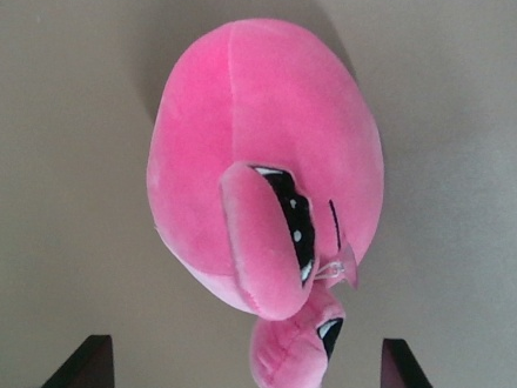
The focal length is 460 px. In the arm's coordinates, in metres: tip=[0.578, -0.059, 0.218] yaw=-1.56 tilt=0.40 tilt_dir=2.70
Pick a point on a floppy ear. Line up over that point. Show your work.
Floppy ear: pixel (274, 289)
Spot straight below the gripper: (309, 162)
Error right in the image ≈ 0.007 m (as if seen from straight overhead; perspective puts the point's pixel left of the landing spot)
Error up in the image ≈ 0.025 m (as if seen from straight overhead; perspective puts the point's pixel below the landing spot)
Image right, in the arm's axes = (cos(yaw), sin(yaw)) = (cos(-1.56), sin(-1.56)) = (0.011, -1.000)
Image up, in the arm's axes = (-sin(yaw), cos(yaw)) = (1.000, 0.011)
Move = error right × image right + error up × image up = 0.007 × (0.011, -1.000) + 0.025 × (1.000, 0.011) = (0.025, -0.007) m
Target = tip + move = (0.578, -0.059) + (0.025, -0.007) = (0.603, -0.066) m
Length of the move = √(0.025² + (-0.007)²) = 0.026 m
Already lined up (within 0.02 m)? 0.026 ≥ 0.02, so no
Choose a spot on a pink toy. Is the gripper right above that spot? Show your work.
Pink toy: pixel (266, 166)
Spot straight below the gripper: (309, 162)
Error right in the image ≈ -0.002 m
Error up in the image ≈ 0.058 m
Image right, in the arm's axes = (cos(yaw), sin(yaw)) = (cos(-1.56), sin(-1.56)) = (0.011, -1.000)
Image up, in the arm's axes = (-sin(yaw), cos(yaw)) = (1.000, 0.011)
Move = error right × image right + error up × image up = -0.002 × (0.011, -1.000) + 0.058 × (1.000, 0.011) = (0.058, 0.003) m
Target = tip + move = (0.578, -0.059) + (0.058, 0.003) = (0.636, -0.056) m
Length of the move = √(0.058² + 0.003²) = 0.058 m
Lined up (within 0.02 m)? 0.058 ≥ 0.02, so no
